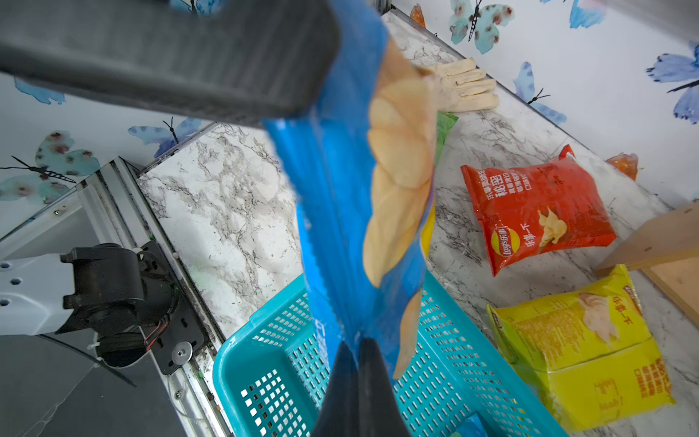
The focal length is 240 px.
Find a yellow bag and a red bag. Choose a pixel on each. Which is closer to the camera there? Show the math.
Yellow bag: at (576, 343), depth ≈ 29.9 cm
Red bag: at (540, 211), depth ≈ 35.7 cm
Depths: 29.9 < 35.7
Closer to the camera: yellow bag
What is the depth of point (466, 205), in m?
0.443
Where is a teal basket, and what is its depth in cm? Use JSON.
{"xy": [457, 381], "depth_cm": 34.4}
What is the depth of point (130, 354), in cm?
36.6
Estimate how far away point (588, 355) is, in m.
0.296
